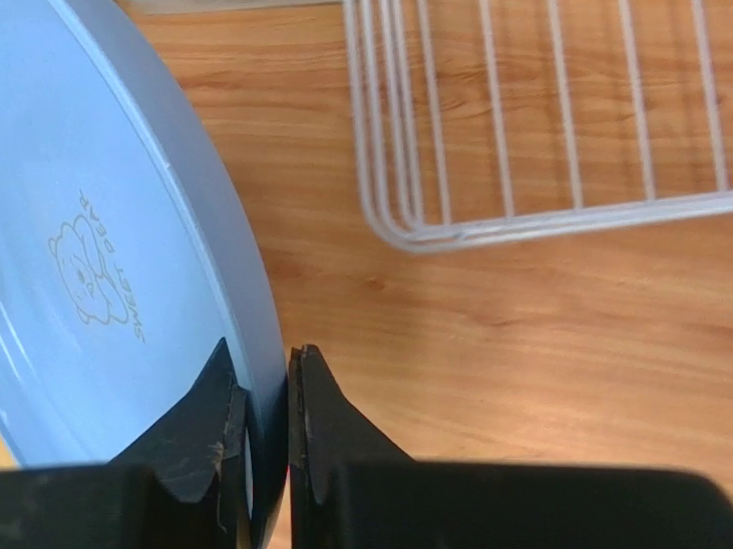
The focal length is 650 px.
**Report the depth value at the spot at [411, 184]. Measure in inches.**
Around 13.7 inches.

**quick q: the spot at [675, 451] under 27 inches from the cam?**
Yes.

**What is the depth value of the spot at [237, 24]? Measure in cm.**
Around 36.7 centimetres.

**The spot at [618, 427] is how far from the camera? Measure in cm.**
Around 32.7 centimetres.

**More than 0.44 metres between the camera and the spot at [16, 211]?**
No.

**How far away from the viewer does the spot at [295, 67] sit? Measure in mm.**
Around 361 millimetres.

